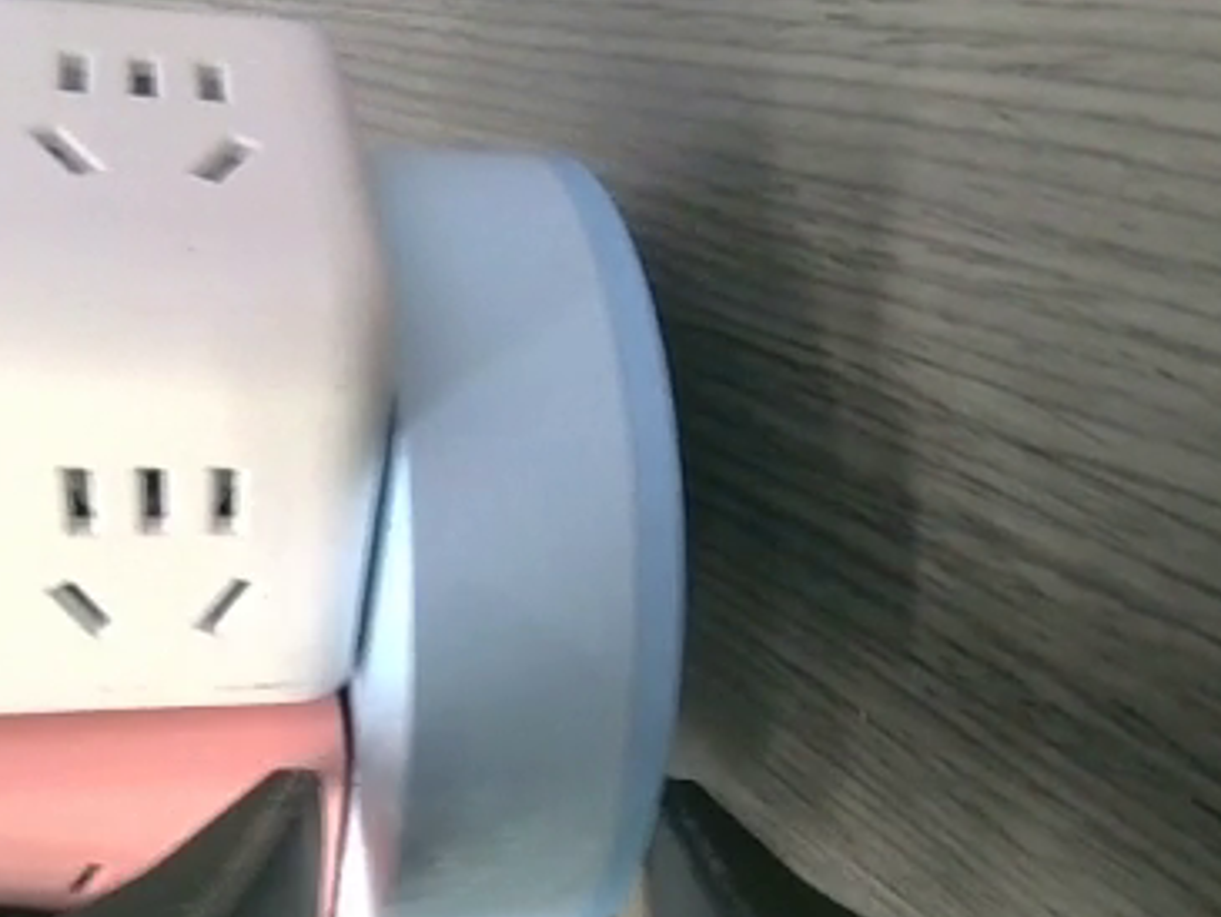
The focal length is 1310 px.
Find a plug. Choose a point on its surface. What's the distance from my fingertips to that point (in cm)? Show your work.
Where the fingertips would meet: at (475, 809), depth ≈ 14.9 cm
Plug: at (21, 319), depth ≈ 10.3 cm
Forward = object depth − fingertip depth = 10.3 − 14.9 = -4.6 cm
Right of the fingertips ≈ -3.5 cm
Down from the fingertips ≈ -4.4 cm
Total distance = √(forward² + right² + down²) = √((-4.6)² + (-3.5)² + (-4.4)²) = 7.3 cm
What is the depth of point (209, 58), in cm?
12.4
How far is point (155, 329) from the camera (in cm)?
10.5
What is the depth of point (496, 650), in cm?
12.2
